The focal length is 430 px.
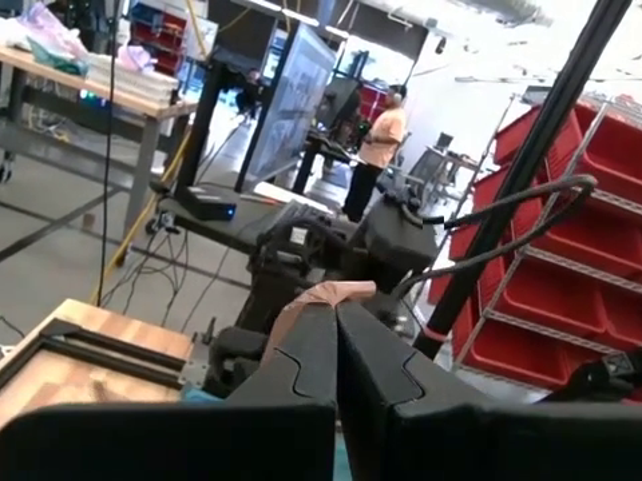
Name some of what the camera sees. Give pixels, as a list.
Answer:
- thin tan-pink strip (320,297)

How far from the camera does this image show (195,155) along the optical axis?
3.846 feet

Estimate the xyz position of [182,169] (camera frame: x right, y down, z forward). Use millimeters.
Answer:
(-386, -198, 1187)

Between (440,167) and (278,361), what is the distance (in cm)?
495.5

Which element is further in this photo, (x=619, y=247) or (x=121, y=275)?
(x=121, y=275)

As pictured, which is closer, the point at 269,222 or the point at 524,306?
the point at 269,222

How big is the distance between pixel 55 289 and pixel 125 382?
167.9 centimetres

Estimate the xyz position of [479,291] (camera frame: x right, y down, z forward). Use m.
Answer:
(0.806, 0.265, 2.255)

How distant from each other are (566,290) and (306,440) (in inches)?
97.67

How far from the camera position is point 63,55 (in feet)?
7.432

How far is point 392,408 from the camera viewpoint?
63 mm

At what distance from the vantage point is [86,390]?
0.787m

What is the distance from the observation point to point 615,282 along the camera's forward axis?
6.615 feet

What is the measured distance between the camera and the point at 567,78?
661 mm

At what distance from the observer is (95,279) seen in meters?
2.390

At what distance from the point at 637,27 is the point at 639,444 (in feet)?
15.757

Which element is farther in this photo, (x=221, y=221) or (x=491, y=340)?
(x=491, y=340)

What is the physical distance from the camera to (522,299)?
2.090m
